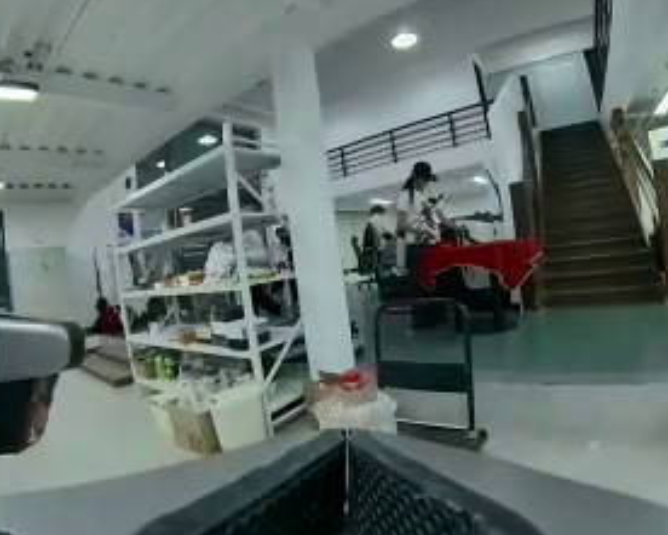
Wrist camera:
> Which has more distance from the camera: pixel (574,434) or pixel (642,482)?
pixel (574,434)
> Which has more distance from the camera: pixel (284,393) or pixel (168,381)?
pixel (168,381)
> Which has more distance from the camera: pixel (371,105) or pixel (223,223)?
pixel (371,105)
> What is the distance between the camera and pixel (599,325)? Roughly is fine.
2.5 metres
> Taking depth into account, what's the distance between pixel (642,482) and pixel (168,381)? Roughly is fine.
3.5 metres
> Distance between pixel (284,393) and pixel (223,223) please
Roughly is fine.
1.3 metres
